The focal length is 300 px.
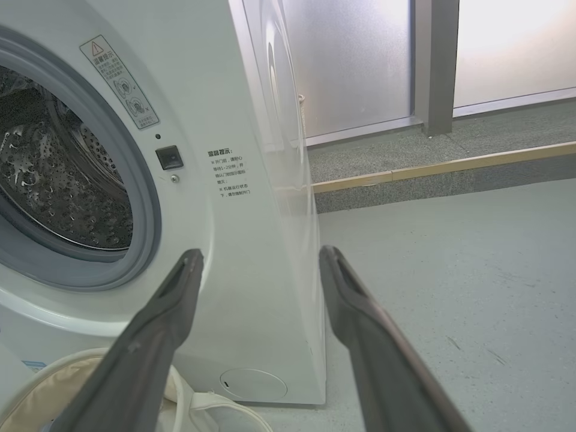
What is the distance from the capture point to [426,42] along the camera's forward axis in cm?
101.9

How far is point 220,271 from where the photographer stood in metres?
0.34

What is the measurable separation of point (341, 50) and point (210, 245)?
106.9 cm

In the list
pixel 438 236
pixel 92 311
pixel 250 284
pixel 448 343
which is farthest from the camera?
pixel 438 236

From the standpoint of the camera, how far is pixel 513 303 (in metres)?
0.65

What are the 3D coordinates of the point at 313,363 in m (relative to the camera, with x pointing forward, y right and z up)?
(0.424, 0.036, -0.211)

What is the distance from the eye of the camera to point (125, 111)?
0.26 m

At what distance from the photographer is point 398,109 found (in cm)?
122.8

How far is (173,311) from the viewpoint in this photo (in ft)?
0.25

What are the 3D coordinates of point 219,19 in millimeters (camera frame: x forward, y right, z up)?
(205, -49, 142)

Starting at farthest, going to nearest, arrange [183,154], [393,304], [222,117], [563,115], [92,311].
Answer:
[563,115]
[393,304]
[92,311]
[183,154]
[222,117]

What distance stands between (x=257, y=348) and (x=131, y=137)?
32.0cm

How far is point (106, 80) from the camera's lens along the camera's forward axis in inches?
9.70

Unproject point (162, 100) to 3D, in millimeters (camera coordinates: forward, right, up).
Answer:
(253, -112, 104)

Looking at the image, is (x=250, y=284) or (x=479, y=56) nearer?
(x=250, y=284)

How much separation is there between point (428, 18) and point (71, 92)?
110.1cm

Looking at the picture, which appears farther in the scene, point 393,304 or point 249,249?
point 393,304

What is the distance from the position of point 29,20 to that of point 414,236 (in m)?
0.91

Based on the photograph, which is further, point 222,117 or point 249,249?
point 249,249

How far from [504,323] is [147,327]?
736mm

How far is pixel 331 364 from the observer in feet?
1.89

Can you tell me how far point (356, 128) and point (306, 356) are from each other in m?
1.03

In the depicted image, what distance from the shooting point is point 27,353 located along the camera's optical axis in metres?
0.51
